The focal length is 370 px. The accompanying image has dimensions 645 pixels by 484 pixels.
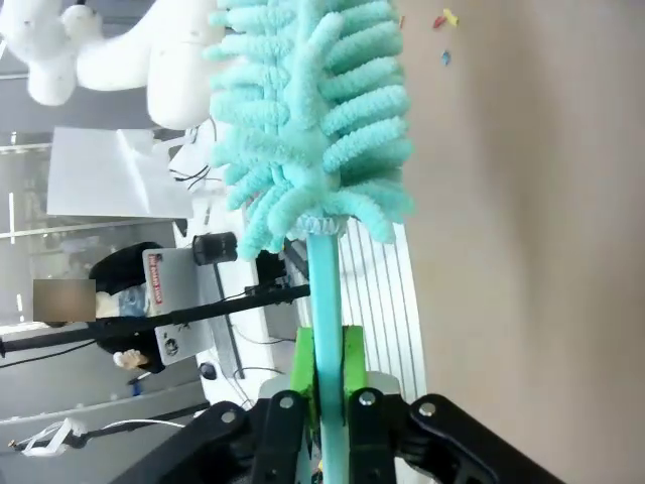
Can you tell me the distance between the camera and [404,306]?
0.48 metres

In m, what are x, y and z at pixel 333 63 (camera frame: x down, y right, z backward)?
(-0.054, 0.003, -0.096)

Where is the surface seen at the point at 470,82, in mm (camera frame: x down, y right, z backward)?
(-191, 169, -367)

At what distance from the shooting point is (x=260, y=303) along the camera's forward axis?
623 mm

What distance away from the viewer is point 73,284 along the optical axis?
1.43m

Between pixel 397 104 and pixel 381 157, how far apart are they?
1.7 centimetres

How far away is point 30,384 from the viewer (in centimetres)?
181.5

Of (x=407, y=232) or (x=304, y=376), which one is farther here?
(x=407, y=232)

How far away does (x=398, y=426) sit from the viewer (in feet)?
0.30

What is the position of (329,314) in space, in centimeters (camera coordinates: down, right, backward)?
(2.1, 0.2, -11.4)

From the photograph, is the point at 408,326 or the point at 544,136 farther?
the point at 408,326

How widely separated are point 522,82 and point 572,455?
414 millimetres

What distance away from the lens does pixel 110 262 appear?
62.68 inches

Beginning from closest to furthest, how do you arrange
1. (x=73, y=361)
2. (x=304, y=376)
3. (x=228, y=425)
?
(x=228, y=425) → (x=304, y=376) → (x=73, y=361)

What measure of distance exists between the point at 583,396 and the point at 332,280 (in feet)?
1.16

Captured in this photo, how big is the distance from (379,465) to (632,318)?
13.05 inches

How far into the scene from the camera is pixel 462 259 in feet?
1.33

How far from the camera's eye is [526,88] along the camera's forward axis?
31.6 centimetres

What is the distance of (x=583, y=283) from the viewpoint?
29.4cm

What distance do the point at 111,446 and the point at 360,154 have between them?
2.95 metres

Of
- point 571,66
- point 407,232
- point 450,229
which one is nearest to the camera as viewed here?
point 571,66

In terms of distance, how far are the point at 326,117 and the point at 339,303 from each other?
57mm
